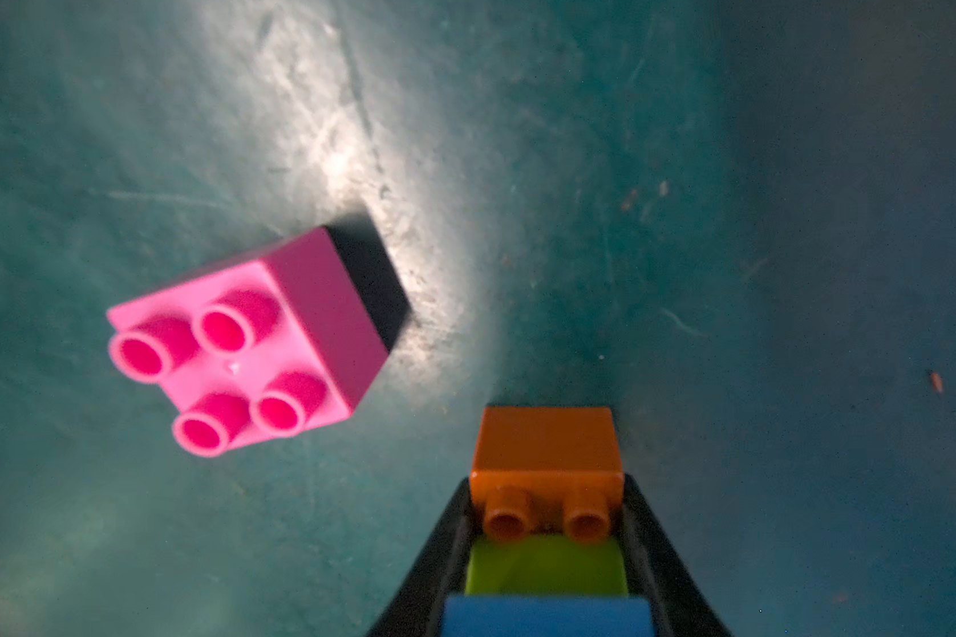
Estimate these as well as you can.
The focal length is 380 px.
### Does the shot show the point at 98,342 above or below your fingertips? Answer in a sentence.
The point at 98,342 appears above the fingertips in the shot.

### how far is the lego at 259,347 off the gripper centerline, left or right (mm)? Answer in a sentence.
Laterally, the lego at 259,347 lies away from the gripper tips by 53 millimeters to the left.

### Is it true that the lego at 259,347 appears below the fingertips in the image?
No.

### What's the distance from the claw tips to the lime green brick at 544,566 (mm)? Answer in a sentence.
The lime green brick at 544,566 sits 22 millimeters from the gripper's fingertips.

